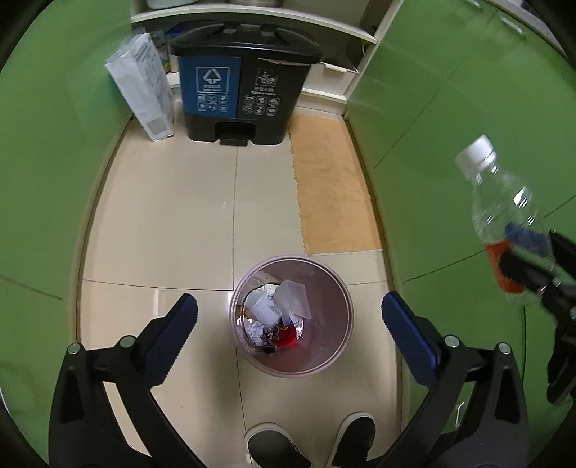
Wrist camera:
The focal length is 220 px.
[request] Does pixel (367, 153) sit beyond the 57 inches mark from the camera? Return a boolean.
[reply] False
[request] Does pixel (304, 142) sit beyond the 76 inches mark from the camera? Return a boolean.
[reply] False
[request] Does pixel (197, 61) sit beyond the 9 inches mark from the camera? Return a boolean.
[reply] True
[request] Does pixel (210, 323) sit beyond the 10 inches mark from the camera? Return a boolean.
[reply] True
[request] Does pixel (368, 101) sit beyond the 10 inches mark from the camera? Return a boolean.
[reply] True
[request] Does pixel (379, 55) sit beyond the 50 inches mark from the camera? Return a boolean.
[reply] False
